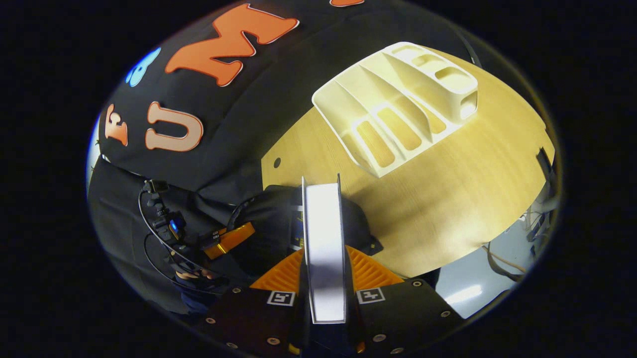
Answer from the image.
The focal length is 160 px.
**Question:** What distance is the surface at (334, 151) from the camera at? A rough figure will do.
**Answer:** 52 cm

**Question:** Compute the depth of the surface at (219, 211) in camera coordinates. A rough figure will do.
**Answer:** 88 cm

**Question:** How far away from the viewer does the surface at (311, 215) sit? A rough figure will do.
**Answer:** 13 cm

